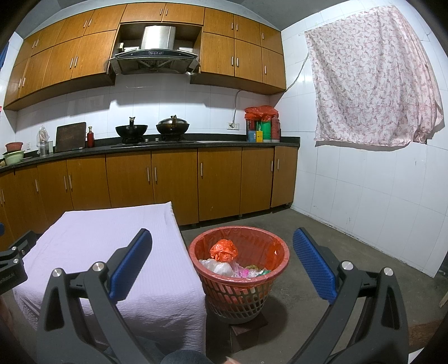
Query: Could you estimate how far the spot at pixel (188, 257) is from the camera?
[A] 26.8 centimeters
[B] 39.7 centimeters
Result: B
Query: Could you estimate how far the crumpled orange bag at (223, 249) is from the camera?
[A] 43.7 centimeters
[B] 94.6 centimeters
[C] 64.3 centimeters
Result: A
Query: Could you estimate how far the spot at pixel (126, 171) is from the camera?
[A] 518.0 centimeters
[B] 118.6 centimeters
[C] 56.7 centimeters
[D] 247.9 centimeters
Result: B
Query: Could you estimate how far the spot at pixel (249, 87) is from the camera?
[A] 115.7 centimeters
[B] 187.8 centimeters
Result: B
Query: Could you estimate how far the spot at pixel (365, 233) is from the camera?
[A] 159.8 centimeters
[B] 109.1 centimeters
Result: B
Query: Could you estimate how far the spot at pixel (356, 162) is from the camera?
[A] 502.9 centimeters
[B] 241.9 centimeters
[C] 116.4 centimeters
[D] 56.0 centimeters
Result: C
